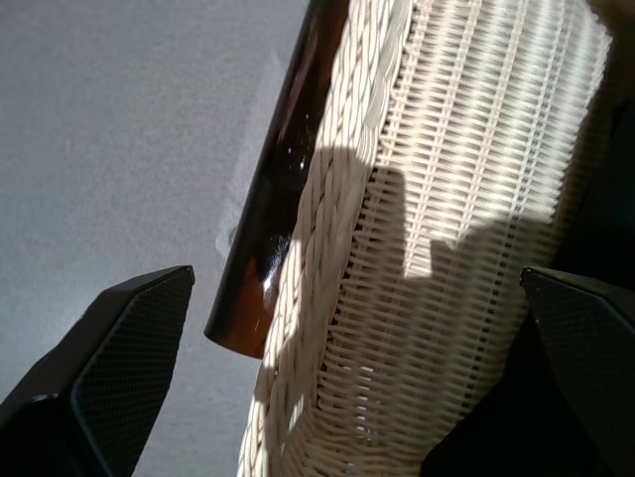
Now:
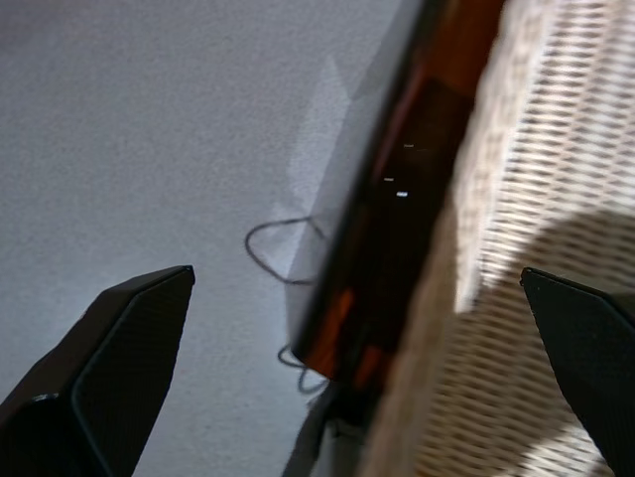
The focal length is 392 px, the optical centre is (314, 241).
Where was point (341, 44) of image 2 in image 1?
[282, 39]
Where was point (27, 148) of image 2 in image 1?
out of view
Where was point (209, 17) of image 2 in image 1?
[150, 16]
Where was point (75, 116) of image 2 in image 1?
[19, 121]
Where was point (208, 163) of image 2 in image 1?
[157, 162]
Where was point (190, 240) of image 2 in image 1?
[144, 240]
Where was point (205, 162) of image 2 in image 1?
[154, 161]
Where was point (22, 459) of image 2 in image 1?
on the gripper
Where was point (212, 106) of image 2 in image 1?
[158, 106]
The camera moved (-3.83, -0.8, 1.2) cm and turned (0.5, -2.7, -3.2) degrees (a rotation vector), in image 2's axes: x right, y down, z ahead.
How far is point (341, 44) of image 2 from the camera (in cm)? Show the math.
In image 1: (282, 39)
Lens distortion: small
Corrected for the turn = (282, 39) rotated by (-0.5, 2.7, 3.2) degrees = (312, 43)
Parallax in x = 312 - 341 = -29 px
Pixels from centre = 312 - 314 = -2 px
Depth = (focal length · move right - pixels from centre · move ahead) / parallax = (392 · (-3.83) - (-2) · 1.2) / (-29) = (-1501.36 - (-2.4)) / (-29) = -1498.96 / (-29) = 51.7 cm
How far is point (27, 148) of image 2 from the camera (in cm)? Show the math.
In image 1: out of view, so can't triangulate
Estimated depth ≈ 55.5 cm
